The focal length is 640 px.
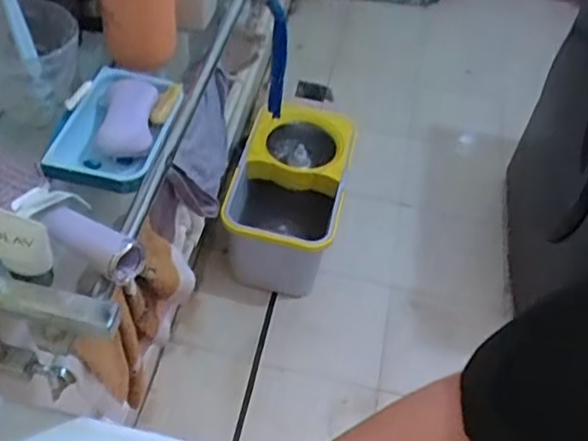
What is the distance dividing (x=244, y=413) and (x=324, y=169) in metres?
0.614

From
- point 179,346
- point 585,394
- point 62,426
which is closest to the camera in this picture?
point 585,394

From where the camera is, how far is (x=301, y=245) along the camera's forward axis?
1414 millimetres

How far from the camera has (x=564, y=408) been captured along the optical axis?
0.335m

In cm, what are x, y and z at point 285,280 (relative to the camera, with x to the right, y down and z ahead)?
(-2.1, 14.2, 150.9)

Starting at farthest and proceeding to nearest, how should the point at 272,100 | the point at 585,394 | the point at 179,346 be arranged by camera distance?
the point at 179,346
the point at 272,100
the point at 585,394

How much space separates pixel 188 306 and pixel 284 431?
373mm

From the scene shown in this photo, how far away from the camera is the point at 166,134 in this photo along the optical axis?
53.3 centimetres

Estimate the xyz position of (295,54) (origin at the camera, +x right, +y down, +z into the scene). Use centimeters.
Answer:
(0.5, -68.1, 263.2)

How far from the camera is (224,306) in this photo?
1584 millimetres

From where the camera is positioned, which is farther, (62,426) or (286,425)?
(286,425)

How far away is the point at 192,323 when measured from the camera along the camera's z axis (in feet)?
5.032

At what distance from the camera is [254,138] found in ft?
4.899

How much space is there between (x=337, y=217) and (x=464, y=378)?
1.142m

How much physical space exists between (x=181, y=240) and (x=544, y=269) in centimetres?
80.6

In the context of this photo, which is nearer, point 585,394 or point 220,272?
point 585,394

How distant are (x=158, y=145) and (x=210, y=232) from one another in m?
1.108

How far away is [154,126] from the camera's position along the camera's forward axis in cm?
55.2

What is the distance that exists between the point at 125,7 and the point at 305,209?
1058mm

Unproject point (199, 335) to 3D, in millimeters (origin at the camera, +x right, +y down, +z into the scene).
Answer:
(-227, 276, 1530)

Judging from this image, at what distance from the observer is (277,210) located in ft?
5.206

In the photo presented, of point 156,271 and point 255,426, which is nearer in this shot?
point 156,271

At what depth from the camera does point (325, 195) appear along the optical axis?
1596 millimetres
